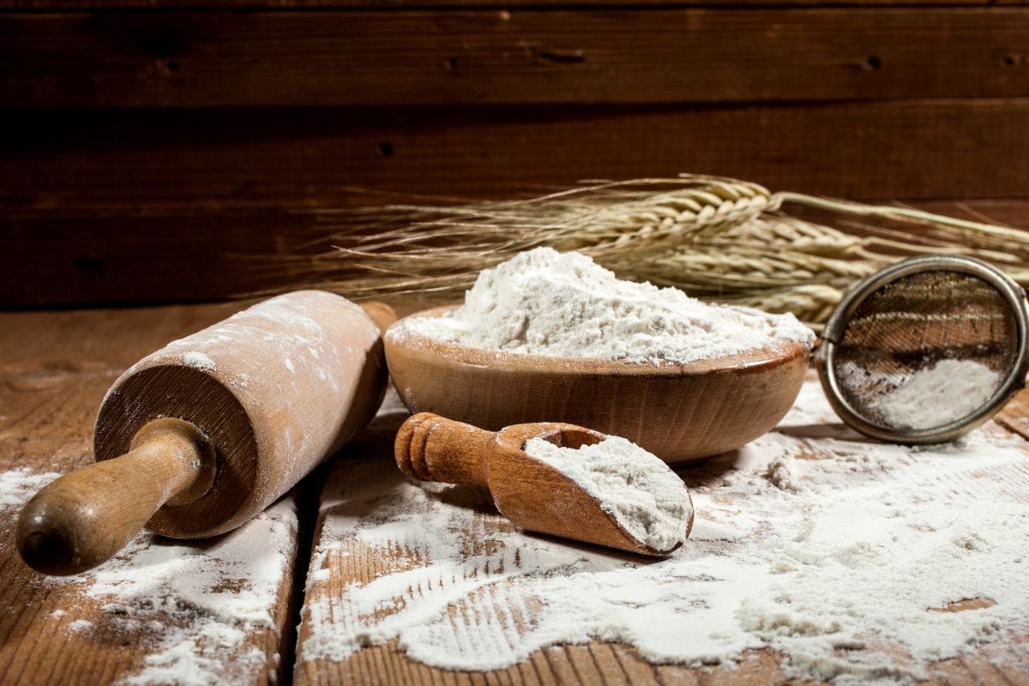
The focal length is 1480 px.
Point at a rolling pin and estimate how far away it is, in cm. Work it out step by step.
Position in the image: (213, 429)
Endpoints: (21, 556), (392, 312)
Span in the image = √((392 − 21)² + (556 − 312)²) = 444 px
True span ≈ 18.9 cm
Distance = focal length × true span ÷ span in the image = 1480 × 18.9 ÷ 444 = 63.0 cm
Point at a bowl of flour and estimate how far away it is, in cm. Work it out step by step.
Position in the image: (601, 359)
Endpoints: (385, 338), (802, 377)
Span in the image = √((802 − 385)² + (377 − 338)²) = 419 px
True span ≈ 19.8 cm
Distance = focal length × true span ÷ span in the image = 1480 × 19.8 ÷ 419 = 69.9 cm
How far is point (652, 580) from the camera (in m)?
0.602
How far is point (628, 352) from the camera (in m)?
0.680
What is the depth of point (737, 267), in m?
0.941
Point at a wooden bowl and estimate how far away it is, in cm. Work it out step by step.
Position in the image: (604, 391)
Endpoints: (391, 376), (792, 403)
Span in the image = √((792 − 391)² + (403 − 376)²) = 402 px
True span ≈ 18.7 cm
Distance = focal length × true span ÷ span in the image = 1480 × 18.7 ÷ 402 = 68.8 cm
